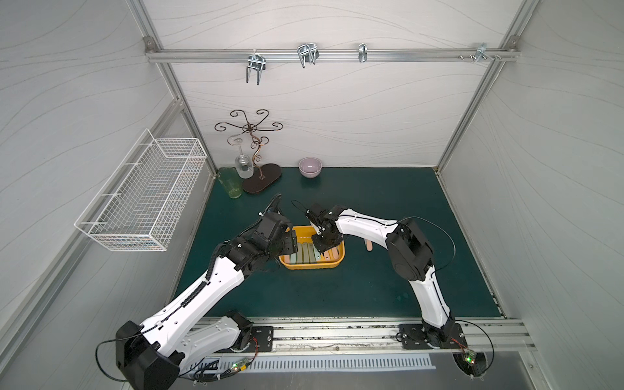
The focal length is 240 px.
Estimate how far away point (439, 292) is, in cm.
62.2
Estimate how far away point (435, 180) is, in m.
1.217
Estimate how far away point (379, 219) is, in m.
0.618
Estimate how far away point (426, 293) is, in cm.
59.6
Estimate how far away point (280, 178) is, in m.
1.210
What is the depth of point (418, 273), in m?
0.544
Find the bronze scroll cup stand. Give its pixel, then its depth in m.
(263, 178), 1.179 m
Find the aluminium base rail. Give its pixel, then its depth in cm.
(367, 335), 77.0 cm
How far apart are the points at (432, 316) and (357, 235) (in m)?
0.285
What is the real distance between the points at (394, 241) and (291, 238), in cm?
29.1
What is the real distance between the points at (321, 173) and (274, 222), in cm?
66.2
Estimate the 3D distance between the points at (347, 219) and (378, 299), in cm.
36.6
